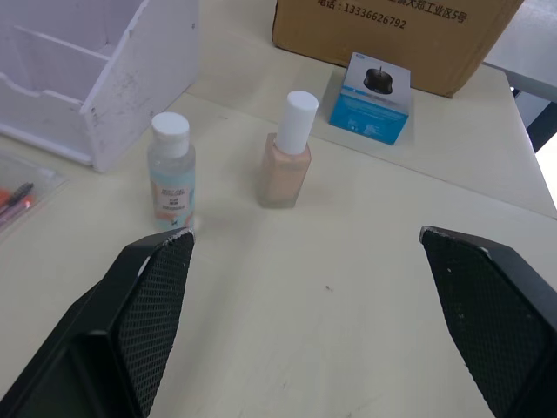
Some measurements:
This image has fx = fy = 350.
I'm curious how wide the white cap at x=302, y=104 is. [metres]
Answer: 0.022
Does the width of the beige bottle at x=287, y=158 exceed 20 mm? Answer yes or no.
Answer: yes
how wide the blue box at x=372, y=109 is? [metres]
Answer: 0.079
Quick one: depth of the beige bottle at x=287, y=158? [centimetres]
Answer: 27.2
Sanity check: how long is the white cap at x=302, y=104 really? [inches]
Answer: 1.9
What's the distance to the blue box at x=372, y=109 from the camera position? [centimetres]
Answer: 38.7
